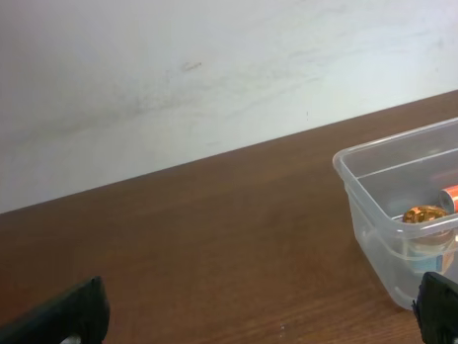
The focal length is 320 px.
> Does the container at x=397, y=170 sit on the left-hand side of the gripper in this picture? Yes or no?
No.
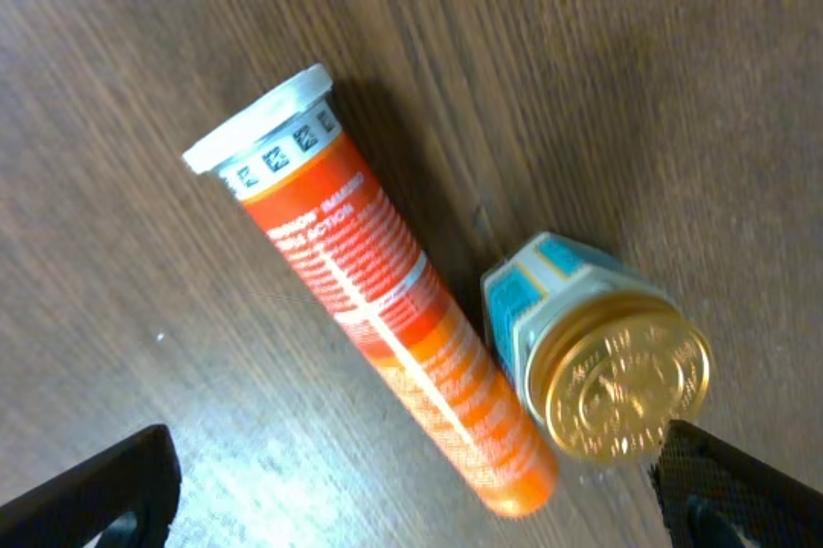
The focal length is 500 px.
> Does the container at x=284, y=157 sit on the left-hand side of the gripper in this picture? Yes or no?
Yes.
